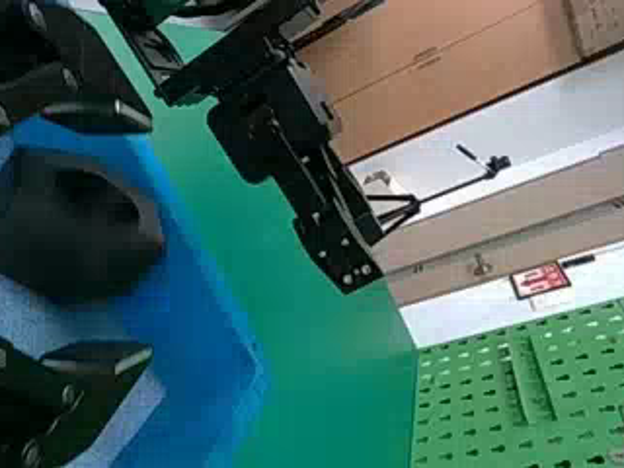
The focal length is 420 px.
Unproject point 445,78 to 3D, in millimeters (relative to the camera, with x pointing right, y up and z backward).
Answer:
(846, 979, -2616)

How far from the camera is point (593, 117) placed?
95.10 inches

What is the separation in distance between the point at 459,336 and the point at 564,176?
1352 mm

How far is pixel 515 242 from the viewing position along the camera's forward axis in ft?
5.58

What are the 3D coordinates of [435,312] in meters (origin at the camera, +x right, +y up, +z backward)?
(0.446, -0.284, -1.487)

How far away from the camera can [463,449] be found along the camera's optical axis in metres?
0.79

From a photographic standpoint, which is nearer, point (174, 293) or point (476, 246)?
point (174, 293)

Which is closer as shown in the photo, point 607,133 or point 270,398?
point 270,398

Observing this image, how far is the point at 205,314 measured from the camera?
329mm

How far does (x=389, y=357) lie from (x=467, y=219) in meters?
1.47

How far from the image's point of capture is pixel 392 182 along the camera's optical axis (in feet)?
9.80

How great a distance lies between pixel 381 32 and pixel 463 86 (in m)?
0.62

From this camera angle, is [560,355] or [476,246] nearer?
[560,355]

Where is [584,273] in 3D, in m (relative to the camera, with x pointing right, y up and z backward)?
(0.868, -0.128, -1.286)

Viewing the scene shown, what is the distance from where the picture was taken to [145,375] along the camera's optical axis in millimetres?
354

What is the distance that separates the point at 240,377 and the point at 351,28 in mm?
2761

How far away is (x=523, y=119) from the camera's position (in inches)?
100.72

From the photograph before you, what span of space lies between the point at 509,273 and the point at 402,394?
2.679 ft

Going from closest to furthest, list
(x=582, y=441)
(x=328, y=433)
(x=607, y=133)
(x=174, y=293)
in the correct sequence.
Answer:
(x=174, y=293) < (x=328, y=433) < (x=582, y=441) < (x=607, y=133)

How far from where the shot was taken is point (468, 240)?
6.334 ft

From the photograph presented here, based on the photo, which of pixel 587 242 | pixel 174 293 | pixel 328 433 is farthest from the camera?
pixel 587 242

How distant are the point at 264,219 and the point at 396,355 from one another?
517mm

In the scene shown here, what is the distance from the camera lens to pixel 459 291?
1558mm
